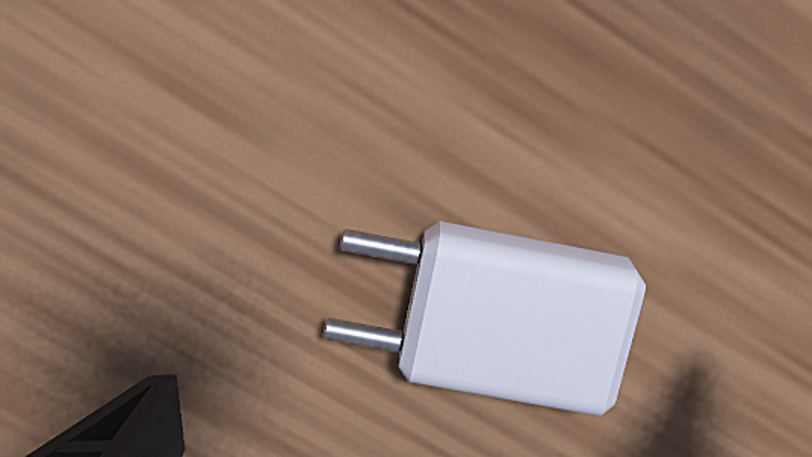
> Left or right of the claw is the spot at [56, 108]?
left
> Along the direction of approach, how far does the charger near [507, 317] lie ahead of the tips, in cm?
3.9cm
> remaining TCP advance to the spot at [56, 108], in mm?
54mm
